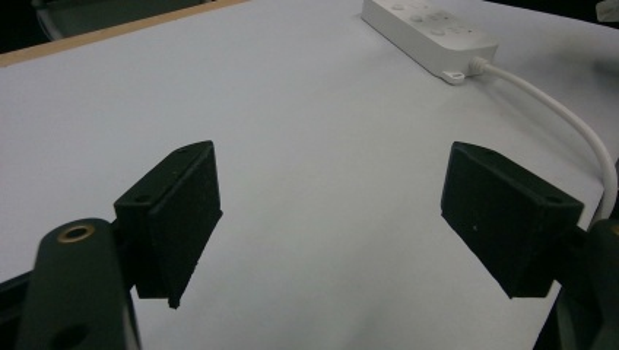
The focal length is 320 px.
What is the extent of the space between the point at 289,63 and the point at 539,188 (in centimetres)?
31.8

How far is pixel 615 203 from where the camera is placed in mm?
216

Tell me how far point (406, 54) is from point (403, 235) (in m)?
0.262

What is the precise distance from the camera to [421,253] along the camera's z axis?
7.25 inches

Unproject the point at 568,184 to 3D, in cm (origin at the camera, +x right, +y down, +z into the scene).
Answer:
(18.3, 0.6, 22.2)

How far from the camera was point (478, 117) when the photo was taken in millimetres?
282

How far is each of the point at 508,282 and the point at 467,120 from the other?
0.744ft

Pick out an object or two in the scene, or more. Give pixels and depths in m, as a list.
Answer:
- white plastic power strip [431, 34]: 0.336 m

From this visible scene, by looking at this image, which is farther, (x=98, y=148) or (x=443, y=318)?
(x=98, y=148)

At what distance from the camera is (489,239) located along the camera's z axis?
0.090 metres

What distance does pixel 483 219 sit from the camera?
92 millimetres

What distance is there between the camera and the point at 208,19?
0.458 meters

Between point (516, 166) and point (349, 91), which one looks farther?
point (349, 91)

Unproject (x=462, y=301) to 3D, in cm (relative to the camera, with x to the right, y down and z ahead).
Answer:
(7.9, 6.5, 16.3)

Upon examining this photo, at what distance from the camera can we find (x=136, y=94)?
312 mm

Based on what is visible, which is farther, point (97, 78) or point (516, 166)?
point (97, 78)

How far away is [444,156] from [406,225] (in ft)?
0.256

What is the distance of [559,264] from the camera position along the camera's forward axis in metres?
0.075
